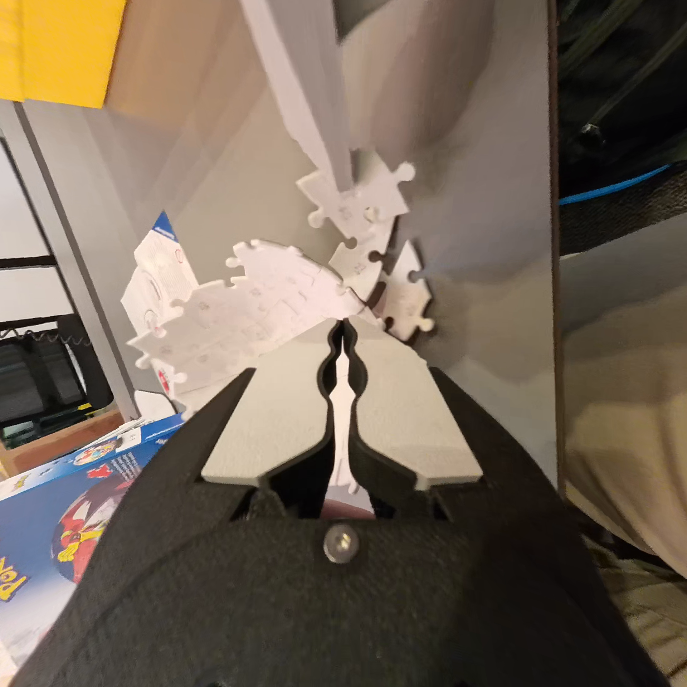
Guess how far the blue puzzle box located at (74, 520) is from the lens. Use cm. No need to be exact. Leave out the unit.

27

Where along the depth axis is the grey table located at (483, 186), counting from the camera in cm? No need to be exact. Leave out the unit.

10

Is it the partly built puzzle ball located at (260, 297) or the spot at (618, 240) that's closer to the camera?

partly built puzzle ball located at (260, 297)

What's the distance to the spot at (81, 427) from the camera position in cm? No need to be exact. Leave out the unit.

209

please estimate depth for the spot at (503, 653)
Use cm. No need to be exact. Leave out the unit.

4

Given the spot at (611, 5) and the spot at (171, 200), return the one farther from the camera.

spot at (611, 5)

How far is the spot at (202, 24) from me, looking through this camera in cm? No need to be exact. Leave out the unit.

16

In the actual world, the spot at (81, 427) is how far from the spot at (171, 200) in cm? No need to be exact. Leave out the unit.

267

